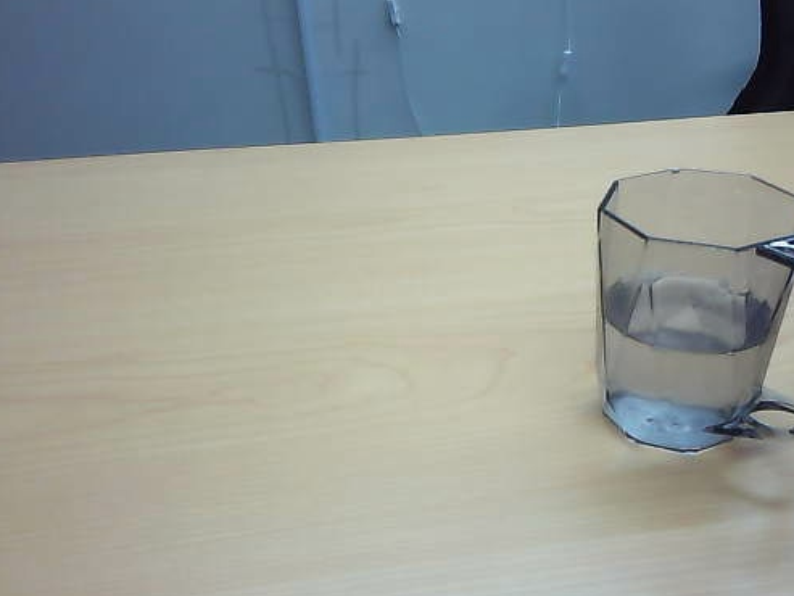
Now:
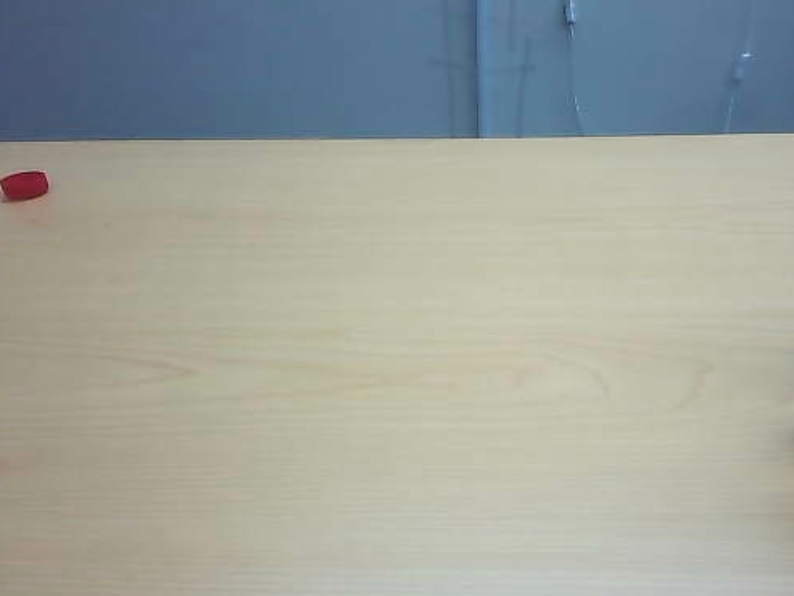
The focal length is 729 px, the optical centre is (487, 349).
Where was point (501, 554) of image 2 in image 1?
[302, 565]
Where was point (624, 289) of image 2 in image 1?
[434, 285]
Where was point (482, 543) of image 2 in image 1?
[282, 557]
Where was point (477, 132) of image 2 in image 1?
[313, 137]
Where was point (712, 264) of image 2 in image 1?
[518, 255]
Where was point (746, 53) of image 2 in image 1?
[568, 50]
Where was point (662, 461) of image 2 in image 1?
[465, 449]
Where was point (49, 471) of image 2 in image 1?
out of view
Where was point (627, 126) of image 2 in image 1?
[464, 124]
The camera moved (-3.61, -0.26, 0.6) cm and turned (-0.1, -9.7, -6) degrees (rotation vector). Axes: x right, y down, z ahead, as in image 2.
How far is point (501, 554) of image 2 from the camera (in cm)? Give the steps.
In image 1: (302, 565)
Lens distortion: small
With the camera's turn undone = (302, 565) rotated by (0.1, 9.7, 6) degrees = (408, 544)
Disparity in x = 408 − 501 = -93 px
Pixels from centre = 408 − 487 = -79 px
Depth = (focal length × move right − pixels from centre × move ahead) / disparity = (729 × (-3.61) − (-79) × 0.6) / (-93) = (-2631.69 − (-47.4)) / (-93) = -2584.29 / (-93) = 27.8 cm
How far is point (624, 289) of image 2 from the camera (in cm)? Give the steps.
In image 1: (434, 285)
Lens distortion: small
With the camera's turn undone = (434, 285) rotated by (0.1, 9.7, 6) degrees = (565, 285)
Disparity in x = 565 − 624 = -59 px
Pixels from centre = 565 − 487 = 78 px
Depth = (focal length × move right − pixels from centre × move ahead) / disparity = (729 × (-3.61) − 78 × 0.6) / (-59) = (-2631.69 − 46.8) / (-59) = -2678.49 / (-59) = 45.4 cm
